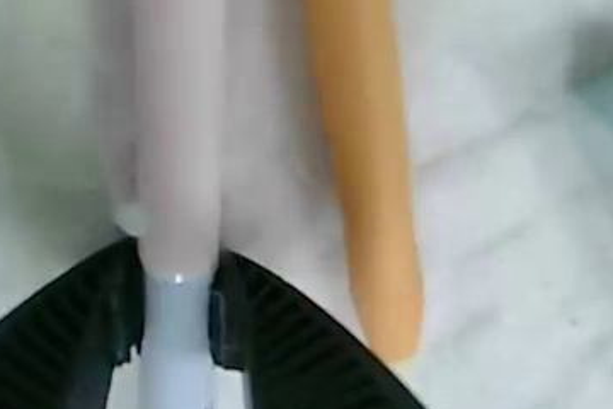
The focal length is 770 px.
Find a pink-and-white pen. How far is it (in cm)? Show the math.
Location: (177, 57)
Endpoints: (137, 156), (219, 159)
Size in the image = sqrt((219 - 137)**2 + (159 - 156)**2) = 82 px
True size ~ 1.4 cm
Depth = focal length * true size / size in the image = 770 * 1.4 / 82 = 13.1 cm
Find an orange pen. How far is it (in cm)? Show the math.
Location: (351, 125)
Endpoints: (310, 59), (397, 52)
Size in the image = sqrt((397 - 310)**2 + (59 - 52)**2) = 87 px
True size ~ 1.4 cm
Depth = focal length * true size / size in the image = 770 * 1.4 / 87 = 12.4 cm
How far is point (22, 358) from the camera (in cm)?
10.3
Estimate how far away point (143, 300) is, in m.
0.129
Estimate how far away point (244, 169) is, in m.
0.141
